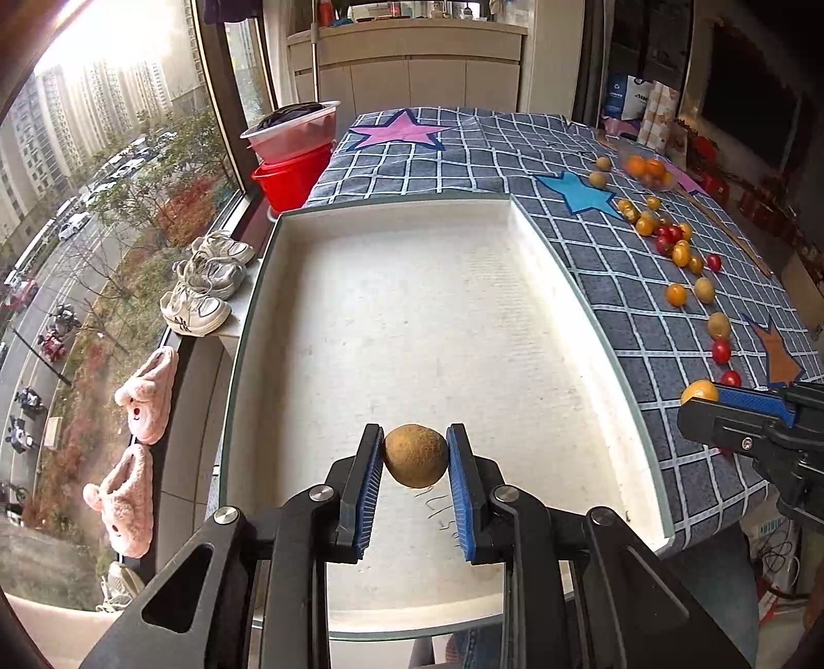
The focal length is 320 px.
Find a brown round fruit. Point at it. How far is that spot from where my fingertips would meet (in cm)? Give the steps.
Where the fingertips would meet: pixel (414, 434), depth ≈ 13.1 cm
Brown round fruit: pixel (416, 454), depth ≈ 10.6 cm
Ahead = object depth - fingertip depth = 10.6 - 13.1 = -2.5 cm
Right of the fingertips ≈ 0.1 cm
Down from the fingertips ≈ 0.1 cm
Total distance = √(ahead² + right² + down²) = √((-2.5)² + 0.1² + 0.1²) = 2.5 cm
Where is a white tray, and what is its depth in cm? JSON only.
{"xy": [436, 312], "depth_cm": 21.3}
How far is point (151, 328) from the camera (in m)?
0.713
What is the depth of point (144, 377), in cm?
52.4
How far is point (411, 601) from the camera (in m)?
0.115
